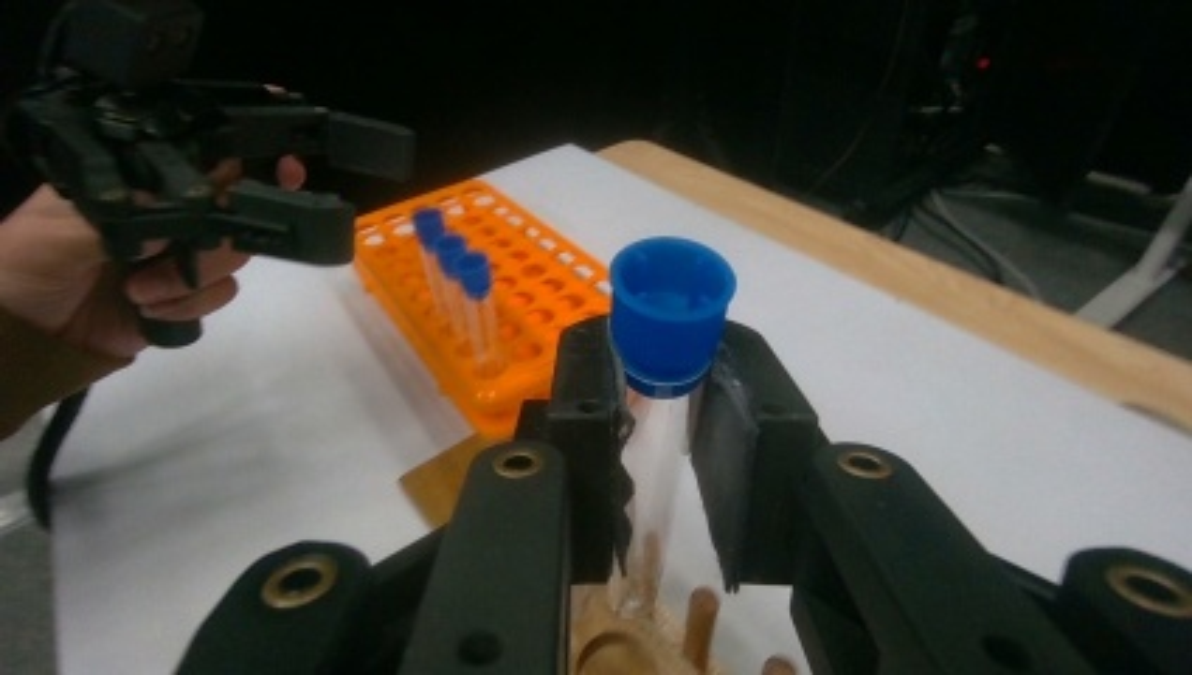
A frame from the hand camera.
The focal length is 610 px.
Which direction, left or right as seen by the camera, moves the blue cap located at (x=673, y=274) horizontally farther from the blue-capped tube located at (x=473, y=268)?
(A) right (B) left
A
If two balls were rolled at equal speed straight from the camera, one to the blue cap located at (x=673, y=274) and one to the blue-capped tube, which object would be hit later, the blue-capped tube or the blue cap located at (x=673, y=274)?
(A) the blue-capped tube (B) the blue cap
A
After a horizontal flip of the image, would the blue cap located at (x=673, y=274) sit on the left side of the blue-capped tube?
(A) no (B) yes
B
